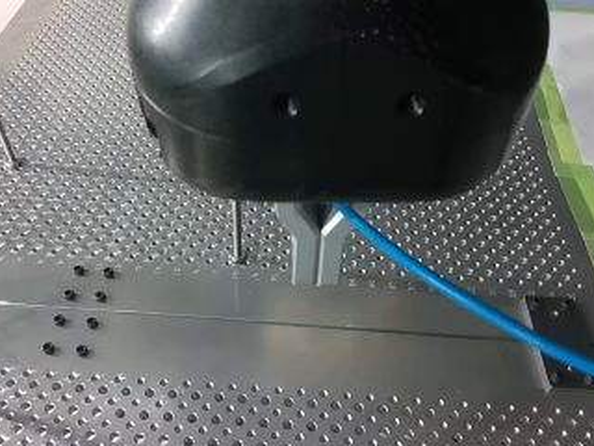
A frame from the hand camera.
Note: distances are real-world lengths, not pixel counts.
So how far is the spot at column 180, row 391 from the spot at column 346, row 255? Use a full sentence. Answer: A string stretched from the spot at column 180, row 391 to the spot at column 346, row 255 would measure 22.3 cm.
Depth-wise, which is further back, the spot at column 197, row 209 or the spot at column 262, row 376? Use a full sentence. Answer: Depth comparison of the spot at column 197, row 209 and the spot at column 262, row 376: the farther is the spot at column 197, row 209.
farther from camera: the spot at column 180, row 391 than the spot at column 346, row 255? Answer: no
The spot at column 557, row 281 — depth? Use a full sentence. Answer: Along the camera's viewing axis, the spot at column 557, row 281 is 59.2 cm out.
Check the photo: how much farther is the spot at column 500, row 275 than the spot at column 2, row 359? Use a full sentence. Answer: The depth of the spot at column 500, row 275 exceeds that of the spot at column 2, row 359 by 10.2 cm.
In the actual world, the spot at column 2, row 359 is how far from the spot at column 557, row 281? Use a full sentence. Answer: The 3D distance between the spot at column 2, row 359 and the spot at column 557, row 281 comes to 54.3 cm.
